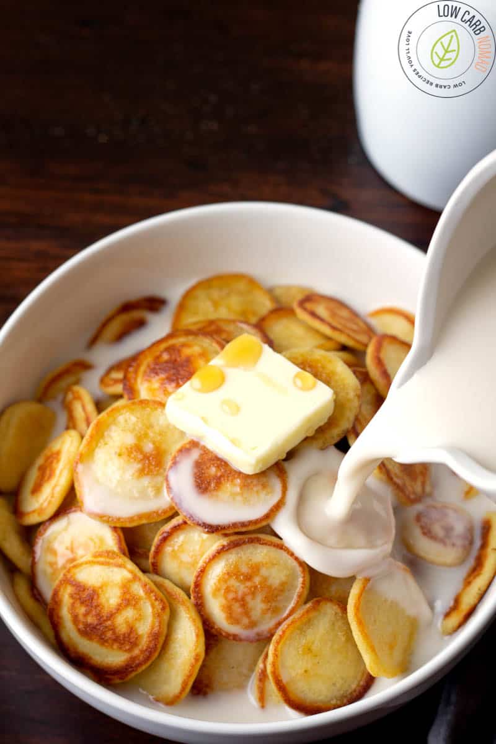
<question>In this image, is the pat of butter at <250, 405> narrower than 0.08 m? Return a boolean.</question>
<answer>True</answer>
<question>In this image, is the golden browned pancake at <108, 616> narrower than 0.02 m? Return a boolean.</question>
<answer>False</answer>
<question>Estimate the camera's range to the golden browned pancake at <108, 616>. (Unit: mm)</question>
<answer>The camera is 341 mm from the golden browned pancake at <108, 616>.</answer>
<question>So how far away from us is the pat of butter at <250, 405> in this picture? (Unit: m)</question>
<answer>Maybe 0.350 m.</answer>
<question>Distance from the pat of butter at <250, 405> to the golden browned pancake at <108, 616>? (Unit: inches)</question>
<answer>Approximately 2.5 in.</answer>
